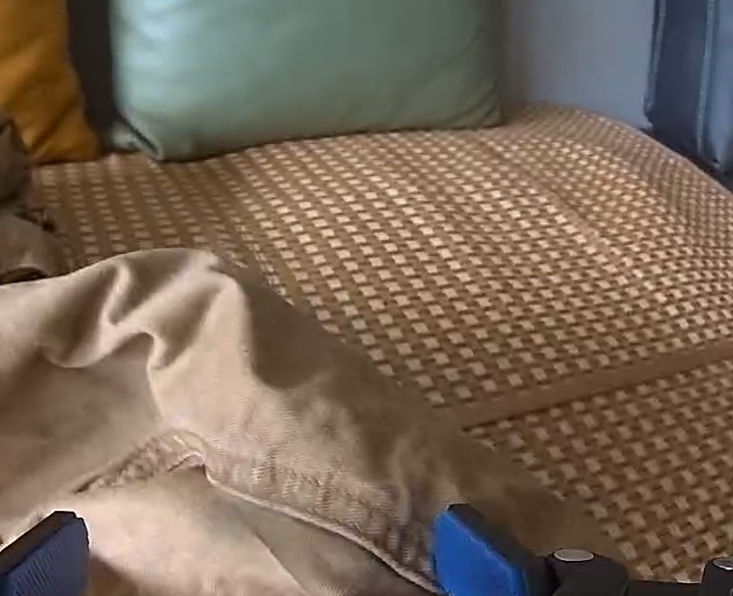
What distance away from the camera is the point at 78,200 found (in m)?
0.51

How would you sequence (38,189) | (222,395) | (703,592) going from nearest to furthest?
(703,592)
(222,395)
(38,189)

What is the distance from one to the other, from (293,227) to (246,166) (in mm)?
99

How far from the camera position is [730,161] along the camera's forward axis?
819mm

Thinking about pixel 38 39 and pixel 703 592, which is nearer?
pixel 703 592

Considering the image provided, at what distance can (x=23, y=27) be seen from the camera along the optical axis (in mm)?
491

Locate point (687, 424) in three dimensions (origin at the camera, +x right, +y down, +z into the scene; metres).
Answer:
(0.197, 0.073, 0.413)

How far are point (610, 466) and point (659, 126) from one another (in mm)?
642

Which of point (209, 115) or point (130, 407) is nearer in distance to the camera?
point (130, 407)

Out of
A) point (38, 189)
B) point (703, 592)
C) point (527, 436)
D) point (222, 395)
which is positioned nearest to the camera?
point (703, 592)

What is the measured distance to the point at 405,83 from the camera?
24.68 inches

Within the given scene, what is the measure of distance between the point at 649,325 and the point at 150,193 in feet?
1.22

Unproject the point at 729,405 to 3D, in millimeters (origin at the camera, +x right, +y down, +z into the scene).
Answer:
(240, 65, 436)

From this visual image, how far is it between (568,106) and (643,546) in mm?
629

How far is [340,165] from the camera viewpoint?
0.59 m

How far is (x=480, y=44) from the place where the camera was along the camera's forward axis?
25.76 inches

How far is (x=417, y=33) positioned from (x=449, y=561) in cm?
56.1

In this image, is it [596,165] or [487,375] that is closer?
[487,375]

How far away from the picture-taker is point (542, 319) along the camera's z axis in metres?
0.47

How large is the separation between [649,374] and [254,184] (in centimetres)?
31.8

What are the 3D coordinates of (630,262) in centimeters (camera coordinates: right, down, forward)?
(20.2, -2.9, 53.6)

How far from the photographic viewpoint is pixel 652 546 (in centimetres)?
33.3

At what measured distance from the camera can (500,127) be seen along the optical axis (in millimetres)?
719
